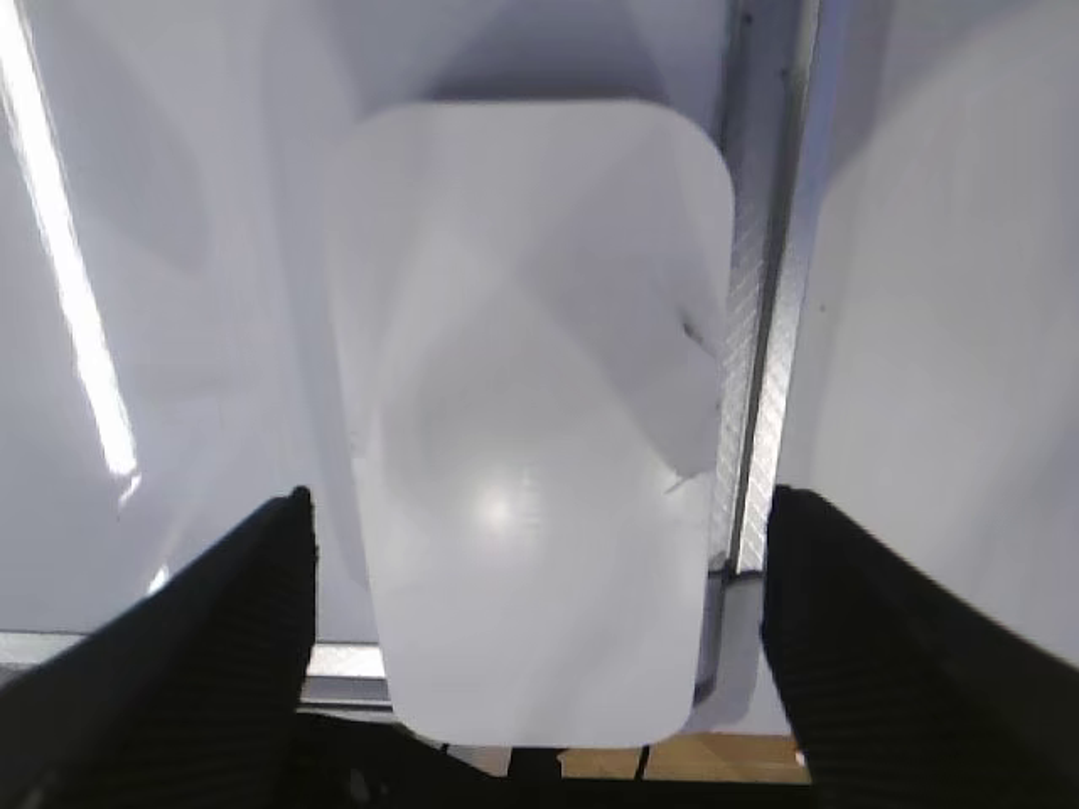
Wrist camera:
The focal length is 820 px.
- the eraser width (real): 59 mm
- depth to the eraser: 134 mm
